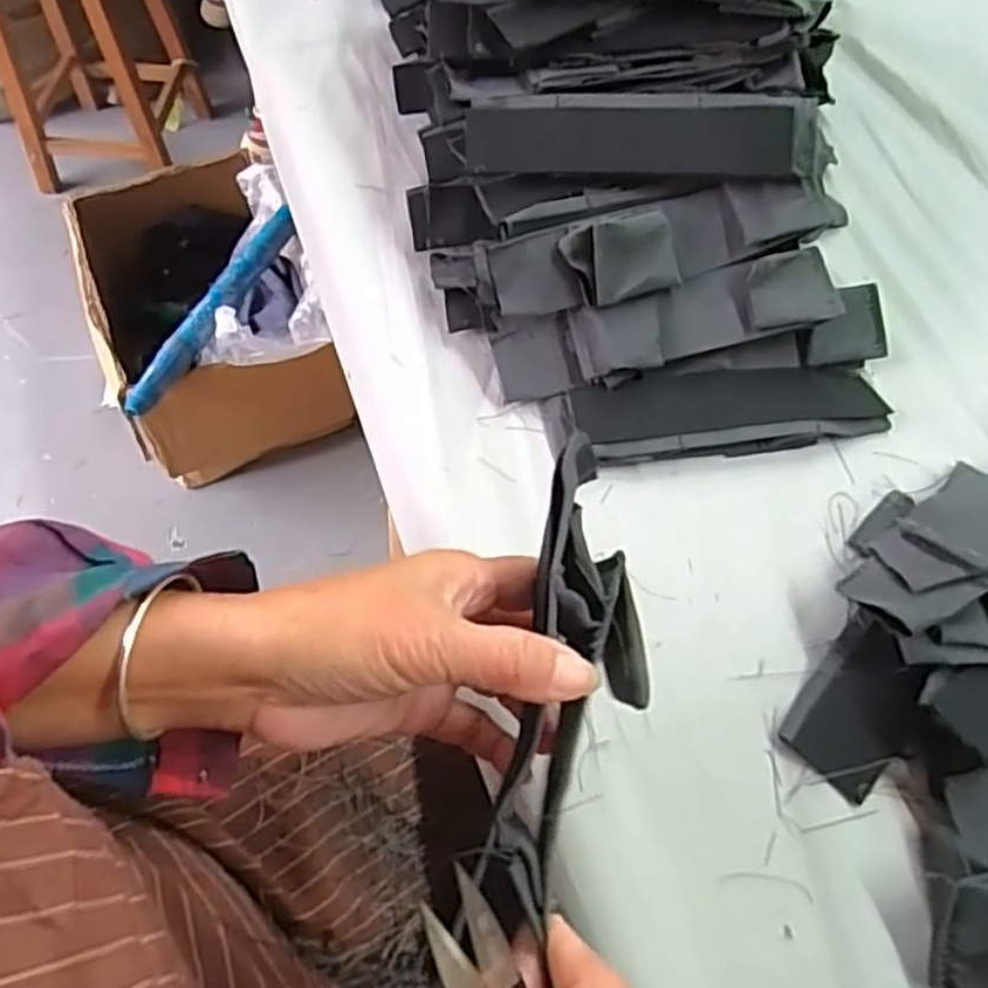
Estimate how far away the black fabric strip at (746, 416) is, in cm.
47.3
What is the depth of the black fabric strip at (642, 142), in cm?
47.8
